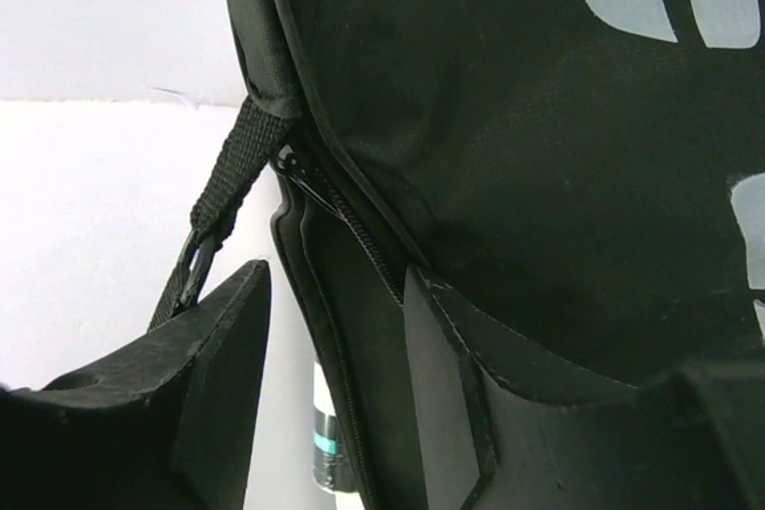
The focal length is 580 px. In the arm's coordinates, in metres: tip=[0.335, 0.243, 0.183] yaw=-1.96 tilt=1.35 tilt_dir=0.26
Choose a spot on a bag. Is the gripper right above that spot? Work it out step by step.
Bag: at (545, 59)
Going straight down, the gripper lands at: (532, 265)
Offset right in the image ≈ 0.003 m
Offset up in the image ≈ 0.062 m
Image right, in the arm's axes = (cos(yaw), sin(yaw)) = (cos(-1.96), sin(-1.96)) = (-0.379, -0.925)
Image up, in the arm's axes = (-sin(yaw), cos(yaw)) = (0.925, -0.379)
Move = offset right × image right + offset up × image up = 0.003 × (-0.379, -0.925) + 0.062 × (0.925, -0.379) = (0.056, -0.026) m
Goal = tip + move = (0.335, 0.243) + (0.056, -0.026) = (0.391, 0.217) m
Length of the move = √(0.056² + (-0.026)²) = 0.062 m
Lined up (within 0.02 m)? 0.062 ≥ 0.02, so no
